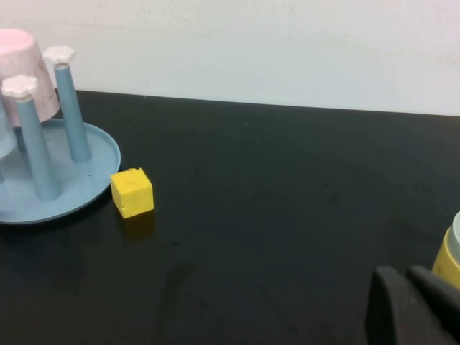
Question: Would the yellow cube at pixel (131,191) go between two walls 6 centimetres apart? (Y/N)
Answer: Y

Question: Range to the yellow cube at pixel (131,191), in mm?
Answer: approx. 434 millimetres

